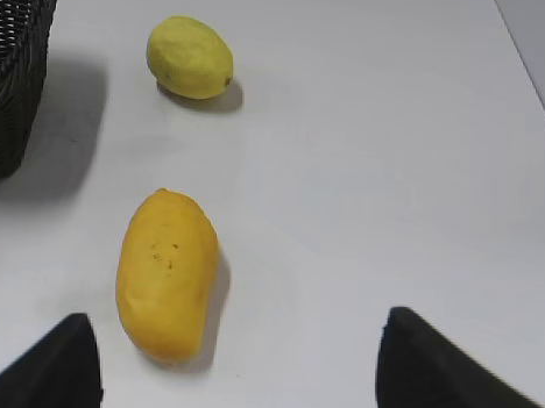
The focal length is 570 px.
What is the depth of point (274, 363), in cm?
36.3
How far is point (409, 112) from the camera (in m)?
0.510
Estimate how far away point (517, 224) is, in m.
0.435
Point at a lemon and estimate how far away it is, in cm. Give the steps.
Pixel: (189, 57)
Opposite edges: (156, 27), (221, 91)
Apparent span = √((221 − 156)² + (91 − 27)²) = 91 px
Real span ≈ 7.5 cm
Depth = focal length × real span ÷ apparent span = 570 × 7.5 ÷ 91 = 47.0 cm
